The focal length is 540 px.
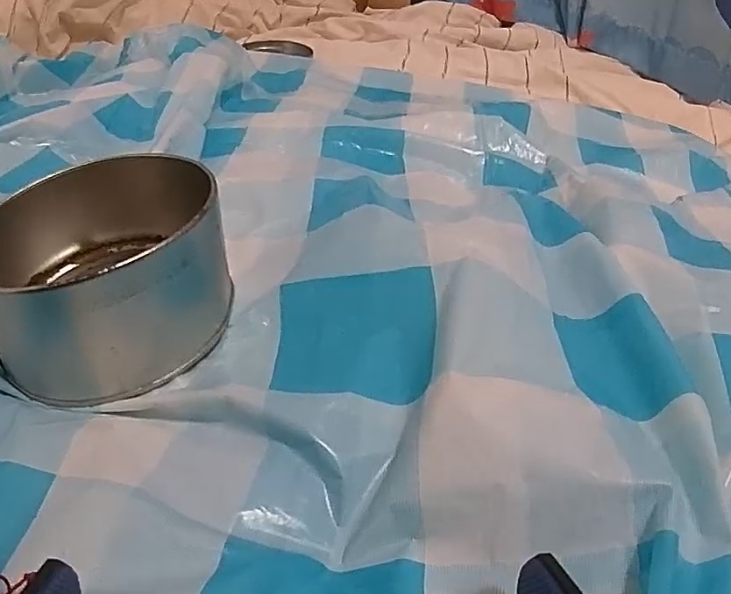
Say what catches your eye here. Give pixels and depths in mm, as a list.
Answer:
- glossy blue-and-white checked plastic sheet (384, 352): 180 mm
- metal tin (99, 284): 142 mm
- bed (602, 63): 832 mm

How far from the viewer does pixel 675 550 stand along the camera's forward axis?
11.1cm

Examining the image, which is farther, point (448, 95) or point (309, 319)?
point (448, 95)

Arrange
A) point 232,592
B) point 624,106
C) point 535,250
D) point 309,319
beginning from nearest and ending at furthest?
point 232,592 < point 309,319 < point 535,250 < point 624,106

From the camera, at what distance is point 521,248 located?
0.23 m

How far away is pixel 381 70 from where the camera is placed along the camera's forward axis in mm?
612

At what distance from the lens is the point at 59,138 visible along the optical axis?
307 mm

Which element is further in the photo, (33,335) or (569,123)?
(569,123)

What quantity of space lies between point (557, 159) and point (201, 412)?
1.155 feet

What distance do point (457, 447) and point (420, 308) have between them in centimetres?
5.8

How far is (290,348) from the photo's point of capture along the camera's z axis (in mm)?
184

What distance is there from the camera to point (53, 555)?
0.361ft

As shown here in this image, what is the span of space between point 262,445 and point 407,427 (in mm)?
44

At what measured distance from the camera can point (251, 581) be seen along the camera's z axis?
112 mm

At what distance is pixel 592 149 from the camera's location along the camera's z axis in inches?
17.90

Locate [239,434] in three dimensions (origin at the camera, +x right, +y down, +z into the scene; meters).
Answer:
(-0.037, 0.041, 0.154)

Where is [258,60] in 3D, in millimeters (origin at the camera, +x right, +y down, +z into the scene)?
(-113, -280, 577)

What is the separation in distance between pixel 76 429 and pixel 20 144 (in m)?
0.24
